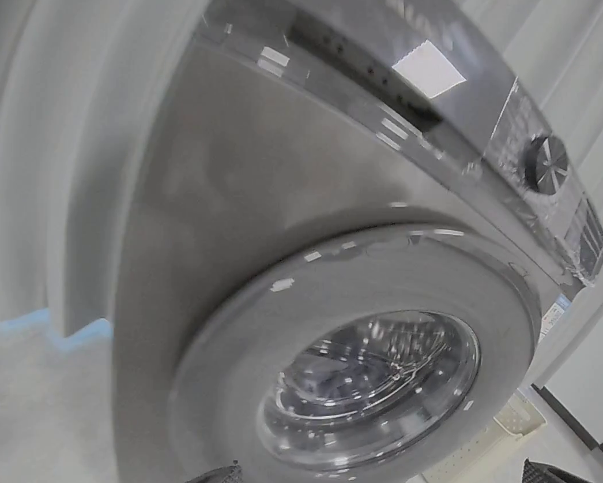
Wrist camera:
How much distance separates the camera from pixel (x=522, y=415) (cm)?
~77.2 cm

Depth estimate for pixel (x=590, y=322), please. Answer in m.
~1.562 m

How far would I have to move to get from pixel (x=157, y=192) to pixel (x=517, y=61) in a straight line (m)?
~1.026 m

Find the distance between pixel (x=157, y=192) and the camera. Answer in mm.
~201 mm

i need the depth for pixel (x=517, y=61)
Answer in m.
~0.715 m

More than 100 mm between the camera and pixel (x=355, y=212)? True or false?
true

